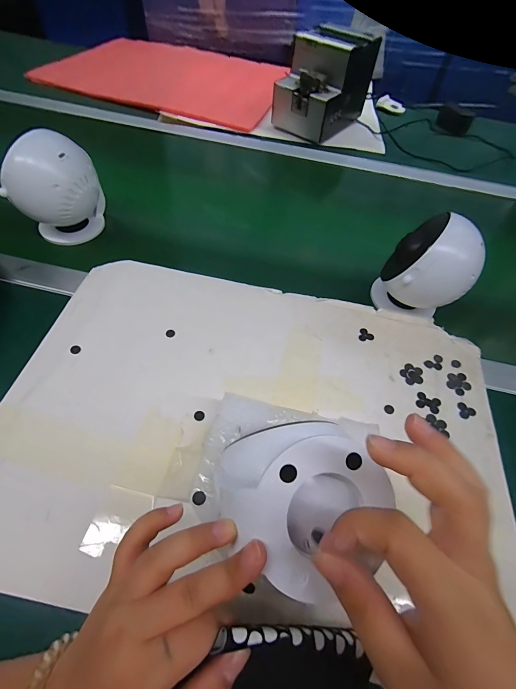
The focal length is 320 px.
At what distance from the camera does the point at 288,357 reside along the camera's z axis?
1.189 ft

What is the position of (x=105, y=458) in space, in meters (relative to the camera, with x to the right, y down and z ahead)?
(-0.140, 0.105, 0.299)

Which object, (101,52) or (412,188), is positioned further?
(412,188)

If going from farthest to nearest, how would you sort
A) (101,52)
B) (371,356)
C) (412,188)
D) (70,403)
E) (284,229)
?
(284,229), (412,188), (101,52), (371,356), (70,403)

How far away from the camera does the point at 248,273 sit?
5.027 ft

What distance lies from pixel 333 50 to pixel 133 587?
82.5 centimetres

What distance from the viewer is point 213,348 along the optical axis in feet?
1.219

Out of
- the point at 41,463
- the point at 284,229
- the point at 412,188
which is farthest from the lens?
the point at 284,229

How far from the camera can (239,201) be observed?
1318mm

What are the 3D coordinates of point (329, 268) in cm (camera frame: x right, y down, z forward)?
(30.6, -32.6, 139.4)

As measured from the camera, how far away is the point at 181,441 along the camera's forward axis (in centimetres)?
30.6

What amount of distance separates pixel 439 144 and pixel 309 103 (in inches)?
12.61

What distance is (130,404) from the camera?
328 millimetres

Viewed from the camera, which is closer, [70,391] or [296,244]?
[70,391]

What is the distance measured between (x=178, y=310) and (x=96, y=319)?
0.094 meters

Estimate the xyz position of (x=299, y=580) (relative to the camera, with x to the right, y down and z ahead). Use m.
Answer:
(0.022, 0.125, 0.171)

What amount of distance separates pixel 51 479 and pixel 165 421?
0.346 ft

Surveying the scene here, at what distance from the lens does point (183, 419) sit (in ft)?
1.056

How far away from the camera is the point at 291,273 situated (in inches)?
58.24

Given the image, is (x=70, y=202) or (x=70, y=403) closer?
(x=70, y=403)

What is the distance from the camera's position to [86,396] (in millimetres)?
327

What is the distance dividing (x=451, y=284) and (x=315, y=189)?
103.0cm

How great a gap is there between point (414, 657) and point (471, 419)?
27.8 cm
